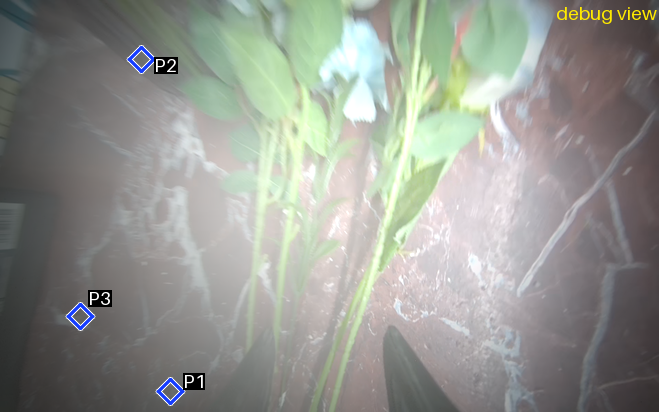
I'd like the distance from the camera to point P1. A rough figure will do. Close to 8 inches.
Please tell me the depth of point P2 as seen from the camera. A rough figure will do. About 7 inches.
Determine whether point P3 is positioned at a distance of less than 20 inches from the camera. Yes.
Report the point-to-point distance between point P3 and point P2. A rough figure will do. It's about 10 inches.
